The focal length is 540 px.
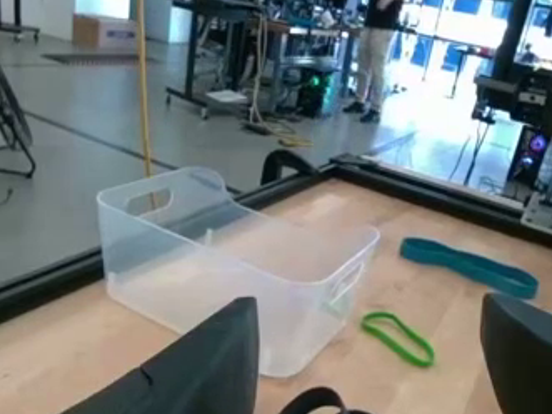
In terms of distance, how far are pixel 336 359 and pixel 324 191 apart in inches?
15.37

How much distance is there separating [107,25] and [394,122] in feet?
10.62

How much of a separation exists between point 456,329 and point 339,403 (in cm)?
17.5

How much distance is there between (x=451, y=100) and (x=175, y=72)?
2597 mm

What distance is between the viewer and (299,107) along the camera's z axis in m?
4.95

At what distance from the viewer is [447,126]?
4.75 m

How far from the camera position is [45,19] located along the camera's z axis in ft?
19.02

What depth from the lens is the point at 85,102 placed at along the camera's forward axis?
437.9 cm

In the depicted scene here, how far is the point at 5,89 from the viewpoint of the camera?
9.037ft

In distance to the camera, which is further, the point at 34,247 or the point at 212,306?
the point at 34,247

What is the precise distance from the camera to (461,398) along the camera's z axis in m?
0.38

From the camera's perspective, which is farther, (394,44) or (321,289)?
(394,44)

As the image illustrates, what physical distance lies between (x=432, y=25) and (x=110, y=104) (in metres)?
2.68

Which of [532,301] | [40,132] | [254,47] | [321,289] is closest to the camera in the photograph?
[321,289]

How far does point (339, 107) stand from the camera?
5034 mm

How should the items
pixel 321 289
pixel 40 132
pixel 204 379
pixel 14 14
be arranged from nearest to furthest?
1. pixel 204 379
2. pixel 321 289
3. pixel 40 132
4. pixel 14 14

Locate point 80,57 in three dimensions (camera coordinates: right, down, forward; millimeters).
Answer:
(-2024, -1559, 5830)

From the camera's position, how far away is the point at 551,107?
0.52 meters

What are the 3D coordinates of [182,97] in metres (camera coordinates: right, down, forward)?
(-0.782, -0.928, 4.690)

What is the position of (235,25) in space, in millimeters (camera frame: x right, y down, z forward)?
(-332, -1555, 4707)

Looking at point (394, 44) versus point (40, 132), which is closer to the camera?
point (40, 132)

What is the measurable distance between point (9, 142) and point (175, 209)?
2.81 meters

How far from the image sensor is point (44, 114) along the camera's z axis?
12.837 ft
